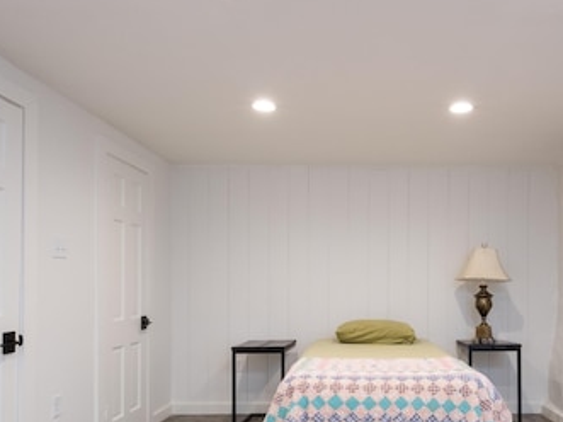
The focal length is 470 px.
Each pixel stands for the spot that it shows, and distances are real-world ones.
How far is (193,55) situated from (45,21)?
0.59m

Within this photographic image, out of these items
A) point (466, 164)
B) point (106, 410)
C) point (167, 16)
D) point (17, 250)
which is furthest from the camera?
point (466, 164)

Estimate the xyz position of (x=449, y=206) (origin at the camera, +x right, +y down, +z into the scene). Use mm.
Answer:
(1537, -30, 4166)

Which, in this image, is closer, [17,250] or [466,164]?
[17,250]

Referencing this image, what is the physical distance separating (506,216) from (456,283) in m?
0.75

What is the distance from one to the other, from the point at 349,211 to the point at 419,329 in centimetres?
123

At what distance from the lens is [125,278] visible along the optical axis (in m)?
3.64

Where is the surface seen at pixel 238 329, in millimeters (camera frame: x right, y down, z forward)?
(-366, 1087, 4286)

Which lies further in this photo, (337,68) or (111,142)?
(111,142)

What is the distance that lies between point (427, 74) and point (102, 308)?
2.50 metres

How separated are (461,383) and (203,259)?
2792 mm

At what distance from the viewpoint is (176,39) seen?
2.28 metres

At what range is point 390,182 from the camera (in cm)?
428

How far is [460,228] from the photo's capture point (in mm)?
4121

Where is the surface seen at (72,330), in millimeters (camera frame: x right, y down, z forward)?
(-1221, 731, 2946)

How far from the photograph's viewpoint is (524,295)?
13.0ft

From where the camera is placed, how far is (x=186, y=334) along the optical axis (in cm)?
434

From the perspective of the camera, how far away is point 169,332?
4.31m

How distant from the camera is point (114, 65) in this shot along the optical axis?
2593 mm

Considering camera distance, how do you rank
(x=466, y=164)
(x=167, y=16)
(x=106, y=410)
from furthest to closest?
(x=466, y=164), (x=106, y=410), (x=167, y=16)

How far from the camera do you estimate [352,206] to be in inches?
169

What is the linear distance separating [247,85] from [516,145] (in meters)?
2.16

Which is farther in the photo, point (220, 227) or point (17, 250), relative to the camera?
point (220, 227)
